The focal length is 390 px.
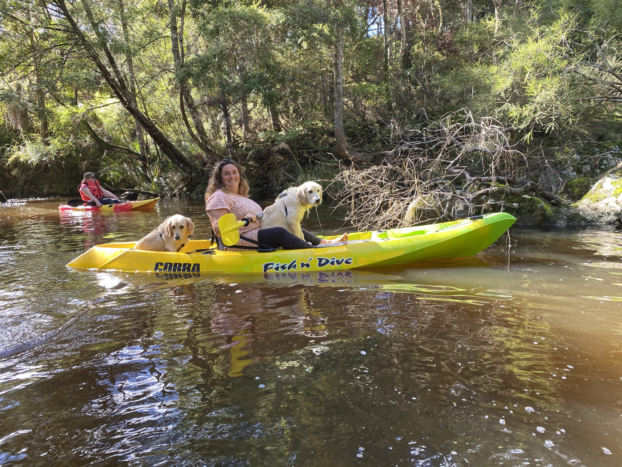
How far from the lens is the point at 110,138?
21375mm

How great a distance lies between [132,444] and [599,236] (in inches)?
316

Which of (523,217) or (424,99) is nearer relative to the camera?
(523,217)

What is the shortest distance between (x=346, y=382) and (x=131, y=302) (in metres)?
2.76

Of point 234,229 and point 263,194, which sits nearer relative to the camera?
point 234,229

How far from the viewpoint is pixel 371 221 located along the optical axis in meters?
7.59

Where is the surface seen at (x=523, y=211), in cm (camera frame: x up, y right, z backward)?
(50, 475, -870)

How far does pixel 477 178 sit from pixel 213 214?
4699mm

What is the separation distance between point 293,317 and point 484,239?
3108 mm

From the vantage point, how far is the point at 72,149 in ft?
62.0

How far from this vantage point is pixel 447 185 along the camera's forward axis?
285 inches

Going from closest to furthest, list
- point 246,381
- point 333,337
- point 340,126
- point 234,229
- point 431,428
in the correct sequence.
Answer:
point 431,428 → point 246,381 → point 333,337 → point 234,229 → point 340,126

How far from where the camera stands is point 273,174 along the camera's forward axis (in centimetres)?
1543

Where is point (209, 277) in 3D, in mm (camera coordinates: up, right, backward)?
(-582, -1357, -5207)

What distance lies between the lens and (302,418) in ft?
7.10

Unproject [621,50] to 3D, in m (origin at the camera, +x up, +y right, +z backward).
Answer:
(4.30, 7.29, -9.16)

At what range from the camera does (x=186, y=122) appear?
16.1 metres

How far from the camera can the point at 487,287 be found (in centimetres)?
438

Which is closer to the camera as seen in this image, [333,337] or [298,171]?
[333,337]

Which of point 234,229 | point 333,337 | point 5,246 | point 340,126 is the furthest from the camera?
point 340,126

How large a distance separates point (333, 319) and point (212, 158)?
14.7 metres

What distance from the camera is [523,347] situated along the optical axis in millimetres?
2871

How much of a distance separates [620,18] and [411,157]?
5978mm
